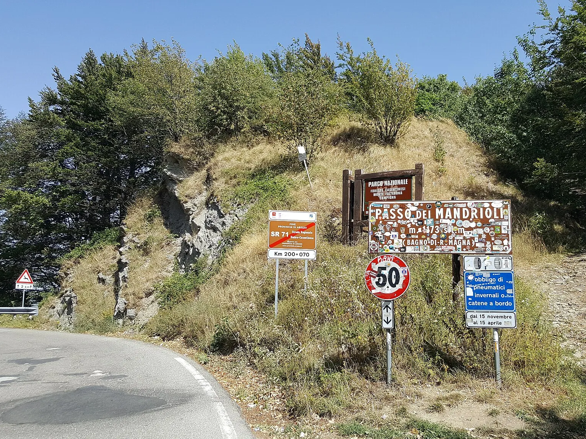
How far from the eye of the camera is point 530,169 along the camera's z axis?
58.9 feet

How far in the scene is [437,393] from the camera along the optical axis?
19.0 ft

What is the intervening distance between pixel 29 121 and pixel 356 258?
28298mm

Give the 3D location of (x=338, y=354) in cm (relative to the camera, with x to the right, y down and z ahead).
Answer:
(79, 231, 716)

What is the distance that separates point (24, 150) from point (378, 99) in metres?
22.7

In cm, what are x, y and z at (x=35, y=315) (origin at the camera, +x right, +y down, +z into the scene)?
(-1350, 508, 2351)

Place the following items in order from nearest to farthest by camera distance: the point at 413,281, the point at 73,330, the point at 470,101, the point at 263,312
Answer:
the point at 413,281 < the point at 263,312 < the point at 73,330 < the point at 470,101

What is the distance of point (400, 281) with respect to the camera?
6.47 metres

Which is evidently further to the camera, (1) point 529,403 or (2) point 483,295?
(2) point 483,295

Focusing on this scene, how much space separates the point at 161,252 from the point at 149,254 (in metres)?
0.95

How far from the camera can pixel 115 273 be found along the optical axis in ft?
75.8

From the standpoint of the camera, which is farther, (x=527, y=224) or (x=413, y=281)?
(x=527, y=224)

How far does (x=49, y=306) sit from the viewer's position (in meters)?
25.2

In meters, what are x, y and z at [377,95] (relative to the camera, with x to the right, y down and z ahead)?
(3.87, -5.70, 19.09)

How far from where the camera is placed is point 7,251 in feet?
97.6

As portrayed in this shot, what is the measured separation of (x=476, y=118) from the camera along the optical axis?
24.3m

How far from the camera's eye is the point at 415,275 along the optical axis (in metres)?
8.25

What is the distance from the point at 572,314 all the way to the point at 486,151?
1448 centimetres

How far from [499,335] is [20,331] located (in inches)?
731

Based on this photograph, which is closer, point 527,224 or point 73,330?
point 527,224

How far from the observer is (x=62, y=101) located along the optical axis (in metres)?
30.0

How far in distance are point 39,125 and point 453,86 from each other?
3148cm

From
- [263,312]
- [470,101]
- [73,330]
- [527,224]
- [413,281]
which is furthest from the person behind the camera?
[470,101]
